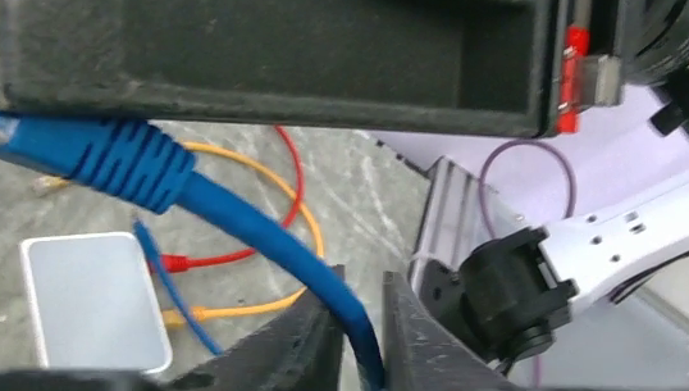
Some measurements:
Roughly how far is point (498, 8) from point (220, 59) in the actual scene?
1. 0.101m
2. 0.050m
2. 0.050m
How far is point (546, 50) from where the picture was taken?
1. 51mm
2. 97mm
2. 97mm
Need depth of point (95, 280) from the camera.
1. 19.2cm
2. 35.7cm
2. 35.7cm
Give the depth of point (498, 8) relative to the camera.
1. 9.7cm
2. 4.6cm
1. 9.7cm
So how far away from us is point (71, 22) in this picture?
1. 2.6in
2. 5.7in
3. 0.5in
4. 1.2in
1. 2.6in
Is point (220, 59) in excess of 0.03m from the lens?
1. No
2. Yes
2. Yes
